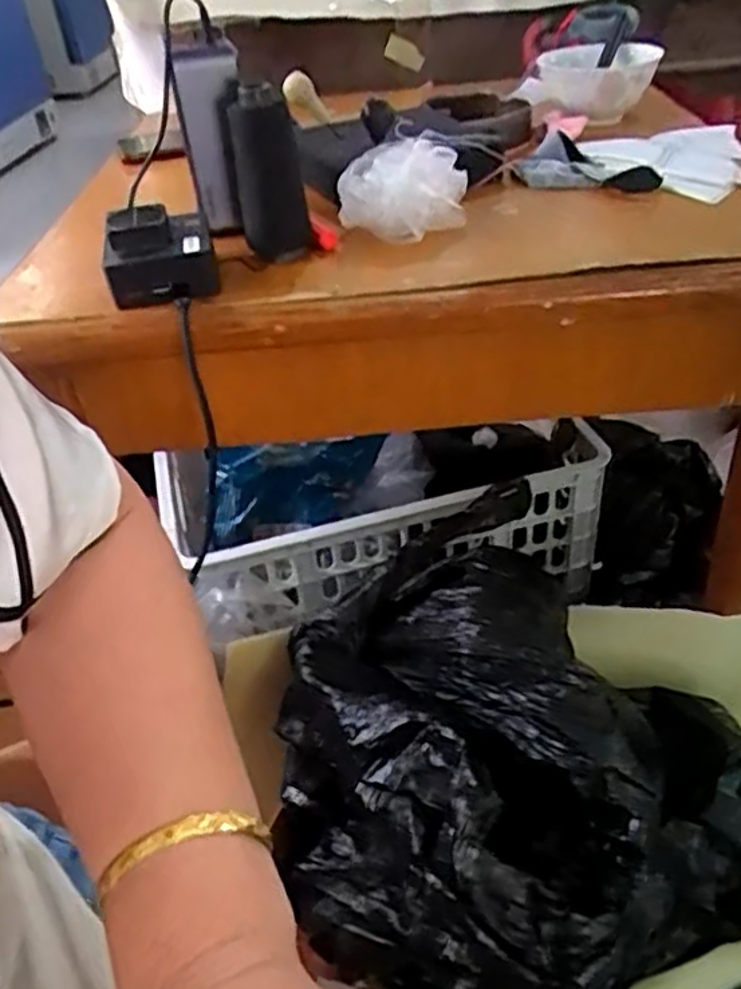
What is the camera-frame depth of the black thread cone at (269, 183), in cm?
56.6
